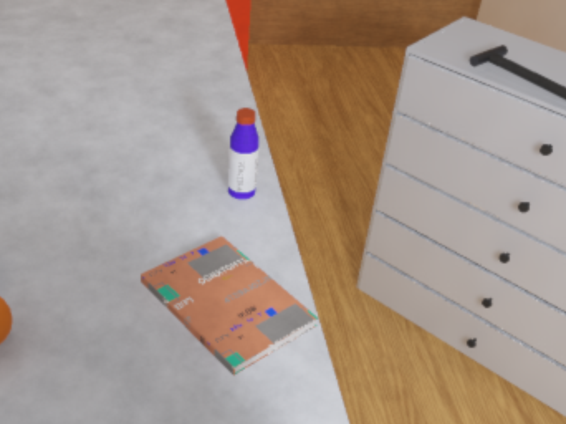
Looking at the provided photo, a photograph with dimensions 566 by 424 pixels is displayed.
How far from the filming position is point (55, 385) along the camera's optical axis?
86.1 centimetres

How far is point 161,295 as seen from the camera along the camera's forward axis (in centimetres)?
97.9

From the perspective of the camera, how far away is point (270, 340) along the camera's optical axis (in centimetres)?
93.1

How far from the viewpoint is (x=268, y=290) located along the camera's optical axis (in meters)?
1.00

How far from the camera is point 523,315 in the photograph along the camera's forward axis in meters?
1.97

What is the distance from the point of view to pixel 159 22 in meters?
1.70

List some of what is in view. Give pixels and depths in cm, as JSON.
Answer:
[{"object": "book", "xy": [229, 303], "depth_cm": 97.7}]

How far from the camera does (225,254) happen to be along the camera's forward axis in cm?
105.6

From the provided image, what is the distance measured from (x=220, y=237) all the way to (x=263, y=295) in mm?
136

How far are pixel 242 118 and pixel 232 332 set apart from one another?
0.34 meters

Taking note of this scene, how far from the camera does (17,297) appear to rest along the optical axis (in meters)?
0.97

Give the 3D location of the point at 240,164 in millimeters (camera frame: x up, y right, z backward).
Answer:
(74, -67, -1148)

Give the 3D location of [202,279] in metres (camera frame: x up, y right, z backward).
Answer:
(-0.094, -0.113, -1.011)
